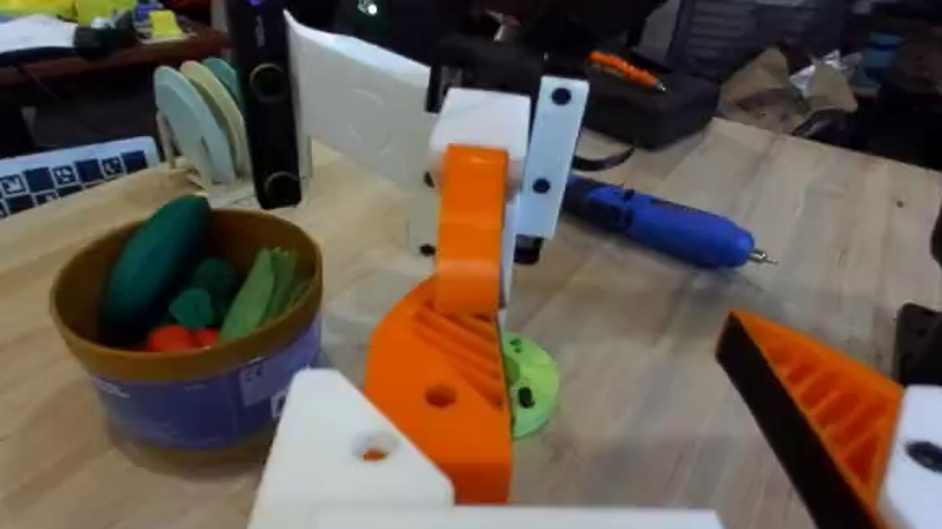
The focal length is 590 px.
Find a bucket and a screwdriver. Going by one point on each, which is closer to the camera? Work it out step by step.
Bucket: pixel (197, 398), depth ≈ 28.4 cm
Screwdriver: pixel (666, 226), depth ≈ 53.3 cm
Depths: 28.4 < 53.3
Closer: bucket
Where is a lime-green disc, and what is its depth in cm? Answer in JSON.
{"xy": [531, 372], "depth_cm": 38.8}
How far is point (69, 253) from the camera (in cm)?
49.6
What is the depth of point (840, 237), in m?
0.609
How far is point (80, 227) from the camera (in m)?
0.529
